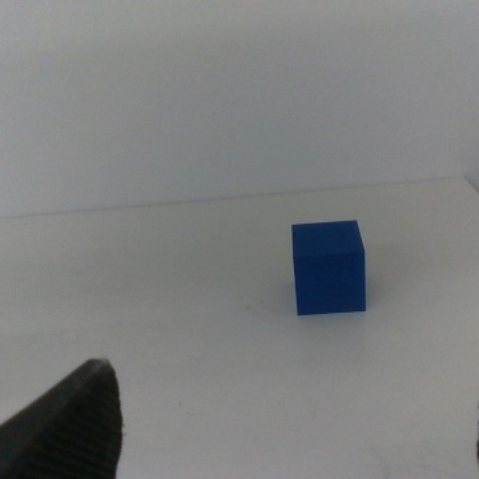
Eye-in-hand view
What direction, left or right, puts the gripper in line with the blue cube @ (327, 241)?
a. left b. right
b. right
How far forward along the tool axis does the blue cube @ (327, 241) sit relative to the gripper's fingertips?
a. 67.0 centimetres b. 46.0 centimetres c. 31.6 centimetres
c. 31.6 centimetres
